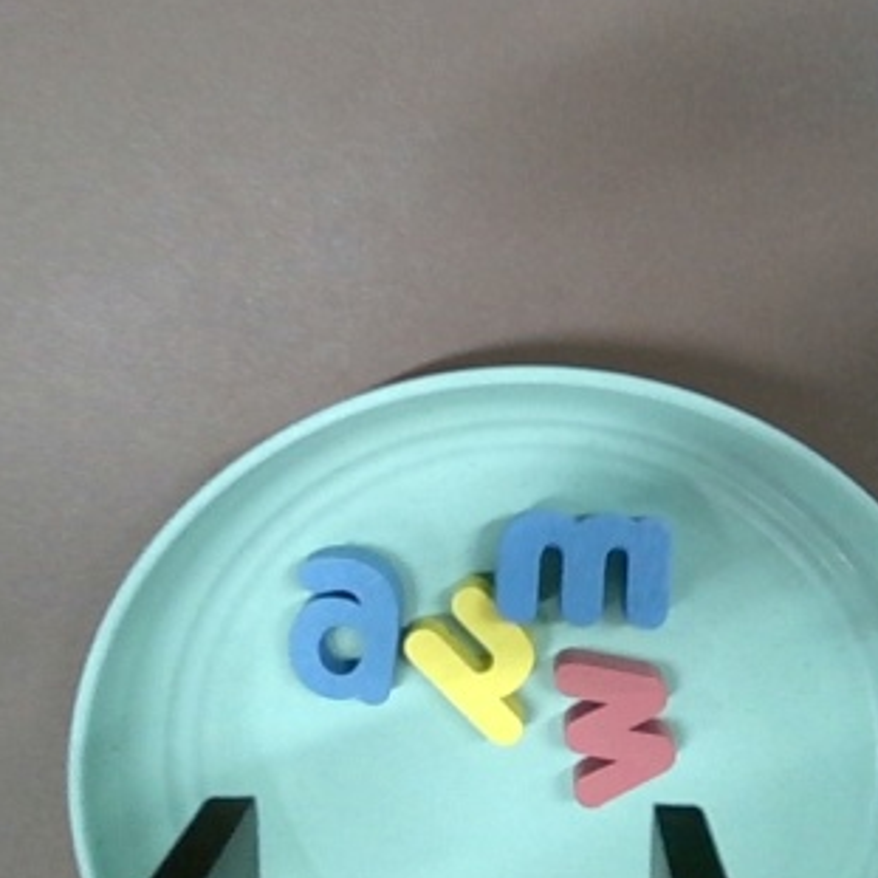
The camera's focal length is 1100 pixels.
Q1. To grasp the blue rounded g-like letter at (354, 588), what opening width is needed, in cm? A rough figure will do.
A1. 2 cm

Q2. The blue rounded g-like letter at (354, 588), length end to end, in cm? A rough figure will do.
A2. 3 cm

